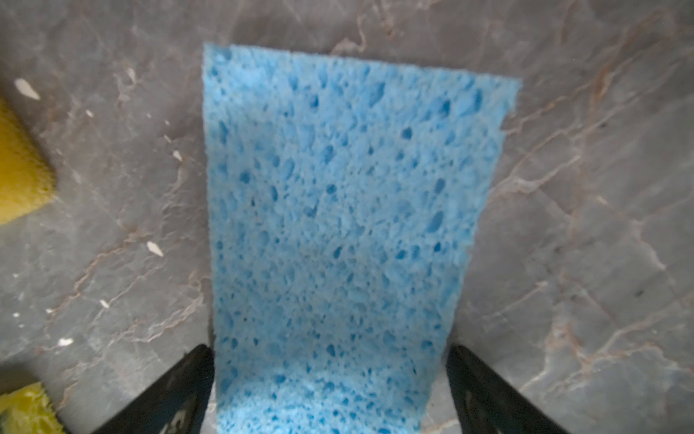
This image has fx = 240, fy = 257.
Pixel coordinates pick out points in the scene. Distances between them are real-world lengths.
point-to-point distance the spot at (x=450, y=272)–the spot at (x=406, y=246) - 0.8 inches
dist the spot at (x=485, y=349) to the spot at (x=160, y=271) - 5.0 inches
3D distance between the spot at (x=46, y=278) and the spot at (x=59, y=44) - 3.0 inches
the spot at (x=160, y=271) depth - 3.5 inches
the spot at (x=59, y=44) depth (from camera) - 2.8 inches
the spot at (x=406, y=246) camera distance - 3.1 inches
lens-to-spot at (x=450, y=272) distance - 3.3 inches
